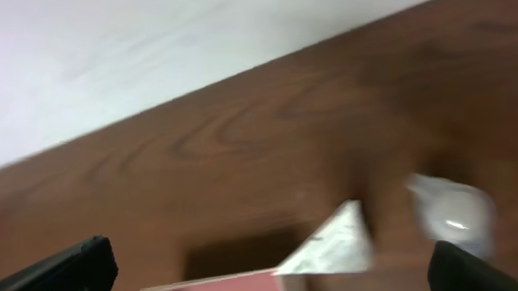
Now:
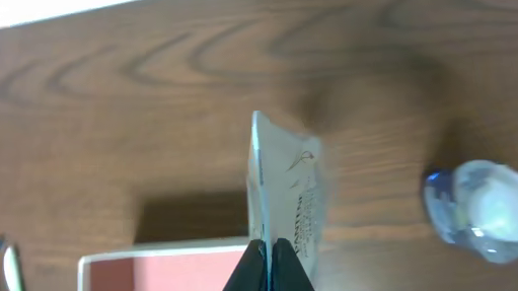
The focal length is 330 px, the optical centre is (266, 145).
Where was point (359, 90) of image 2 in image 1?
[352, 138]
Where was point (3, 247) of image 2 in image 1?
out of view
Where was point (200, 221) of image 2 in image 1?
[233, 264]
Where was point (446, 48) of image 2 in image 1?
[422, 91]
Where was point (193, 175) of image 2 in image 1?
[225, 226]
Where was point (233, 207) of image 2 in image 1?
[259, 249]
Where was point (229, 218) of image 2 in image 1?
[256, 259]
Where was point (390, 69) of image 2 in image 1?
[376, 116]
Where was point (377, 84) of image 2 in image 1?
[367, 130]
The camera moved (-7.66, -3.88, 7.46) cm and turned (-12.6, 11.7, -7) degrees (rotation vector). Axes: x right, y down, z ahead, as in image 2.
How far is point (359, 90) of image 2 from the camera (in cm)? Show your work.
Match in image 1: (352, 138)
Lens distortion: small
With the camera's turn undone = (352, 138) rotated by (12.6, -11.7, 7) degrees = (289, 72)
Shift in x = 289 - 359 = -70 px
Pixels from centre = 289 - 266 = 23 px
Depth = (focal length × move right - pixels from centre × move ahead) / shift = (330 × (-7.66) - 23 × 7.46) / (-70) = (-2527.8 - 171.58) / (-70) = -2699.38 / (-70) = 38.6 cm
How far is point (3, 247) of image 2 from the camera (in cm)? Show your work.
Match in image 1: out of view, so can't triangulate
Depth ≈ 42.2 cm
